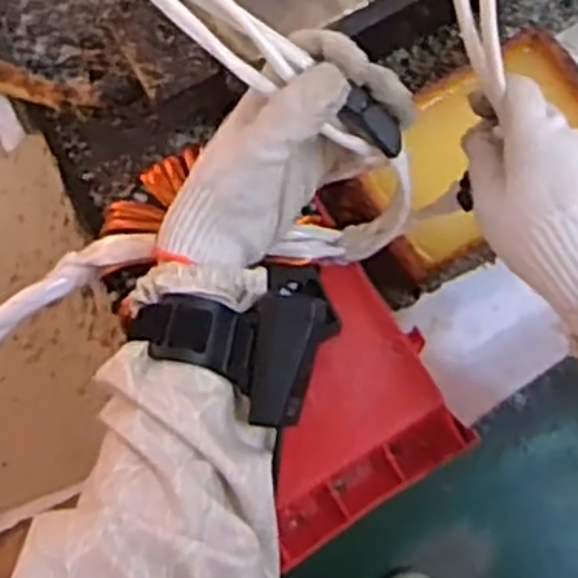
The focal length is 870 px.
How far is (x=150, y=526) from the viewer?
16.39 inches

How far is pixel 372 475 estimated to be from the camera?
590 millimetres

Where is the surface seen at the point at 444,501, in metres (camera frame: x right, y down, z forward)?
(0.260, 0.348, 1.471)

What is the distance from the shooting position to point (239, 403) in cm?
48.2

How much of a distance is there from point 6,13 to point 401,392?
48.9 cm

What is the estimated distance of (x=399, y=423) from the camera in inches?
21.43

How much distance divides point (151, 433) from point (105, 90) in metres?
0.345

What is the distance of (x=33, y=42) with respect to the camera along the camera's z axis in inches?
29.67

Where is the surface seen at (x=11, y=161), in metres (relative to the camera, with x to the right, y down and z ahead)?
(-0.227, -0.107, 0.727)

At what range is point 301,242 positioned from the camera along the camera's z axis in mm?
526

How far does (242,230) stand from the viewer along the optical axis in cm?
48.0

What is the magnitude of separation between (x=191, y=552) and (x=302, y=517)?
189 millimetres

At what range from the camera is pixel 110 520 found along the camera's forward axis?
41.6 cm

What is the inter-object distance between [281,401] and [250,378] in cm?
2.1

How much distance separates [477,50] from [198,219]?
0.176m

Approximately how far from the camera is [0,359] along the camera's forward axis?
2.368 feet

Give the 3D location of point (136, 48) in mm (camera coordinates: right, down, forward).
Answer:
(-117, -186, 667)

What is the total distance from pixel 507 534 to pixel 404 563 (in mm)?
179
